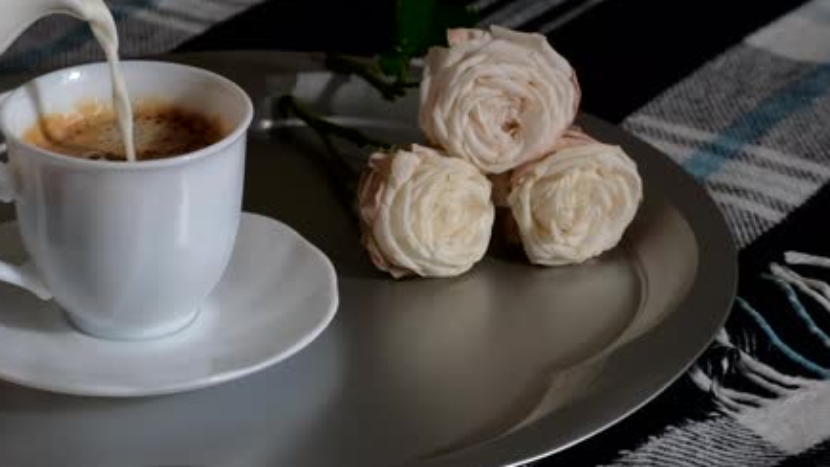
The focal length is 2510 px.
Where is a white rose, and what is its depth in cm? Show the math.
Location: (496, 96)
Edge pixels: (421, 98), (580, 94)
Span in the image = √((580 − 421)² + (98 − 94)²) = 159 px
Actual span ≈ 5.7 cm
Depth = focal length × actual span / span in the image = 2510 × 5.7 / 159 = 90.0 cm
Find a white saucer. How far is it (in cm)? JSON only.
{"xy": [180, 360], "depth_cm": 82.1}
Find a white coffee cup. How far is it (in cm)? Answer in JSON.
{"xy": [115, 207], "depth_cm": 80.9}
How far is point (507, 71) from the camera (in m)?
0.893
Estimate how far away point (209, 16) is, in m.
1.153
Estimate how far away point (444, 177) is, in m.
0.882
